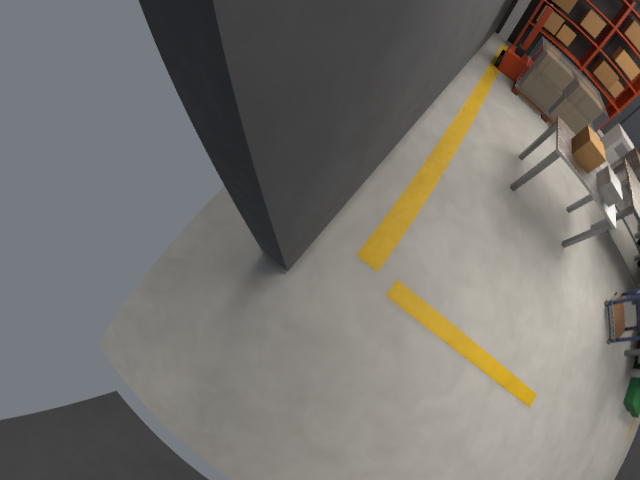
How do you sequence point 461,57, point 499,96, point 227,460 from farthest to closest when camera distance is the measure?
point 499,96 > point 461,57 > point 227,460

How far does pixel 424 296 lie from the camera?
1.772 meters

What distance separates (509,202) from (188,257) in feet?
9.822

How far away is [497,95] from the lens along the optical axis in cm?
266.4

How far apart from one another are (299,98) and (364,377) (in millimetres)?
1703

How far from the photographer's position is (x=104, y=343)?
1.465 meters

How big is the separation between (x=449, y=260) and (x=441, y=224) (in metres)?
0.308

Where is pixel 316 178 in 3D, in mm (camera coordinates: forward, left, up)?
(934, 13, 229)

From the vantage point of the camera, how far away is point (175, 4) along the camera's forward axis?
0.200m

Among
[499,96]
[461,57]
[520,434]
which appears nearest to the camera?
[520,434]

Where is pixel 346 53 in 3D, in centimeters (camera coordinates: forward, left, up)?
(47.2, -6.0, 42.4)

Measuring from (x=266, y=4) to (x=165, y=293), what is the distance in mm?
1924

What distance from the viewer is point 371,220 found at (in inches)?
75.61

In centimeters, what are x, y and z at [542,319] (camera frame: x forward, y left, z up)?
(175.8, -219.6, -78.5)

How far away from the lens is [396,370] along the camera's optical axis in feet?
5.255

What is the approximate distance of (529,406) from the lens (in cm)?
148.9

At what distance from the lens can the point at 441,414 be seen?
4.920 ft

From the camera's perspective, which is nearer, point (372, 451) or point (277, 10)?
point (277, 10)

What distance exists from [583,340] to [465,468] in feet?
6.786

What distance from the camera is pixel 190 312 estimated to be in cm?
162.6

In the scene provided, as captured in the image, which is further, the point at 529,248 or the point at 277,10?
the point at 529,248

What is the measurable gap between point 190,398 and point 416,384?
1.653 m

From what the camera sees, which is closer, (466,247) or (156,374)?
(156,374)
